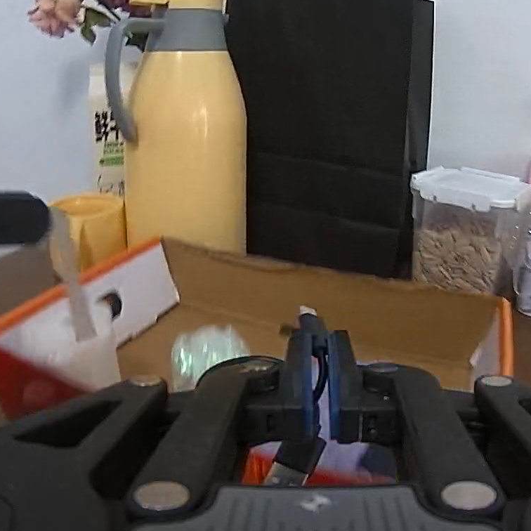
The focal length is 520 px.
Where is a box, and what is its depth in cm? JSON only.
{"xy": [466, 211], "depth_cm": 52.8}
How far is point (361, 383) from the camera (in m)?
0.10
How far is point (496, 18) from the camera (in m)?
0.58
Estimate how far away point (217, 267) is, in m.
0.48
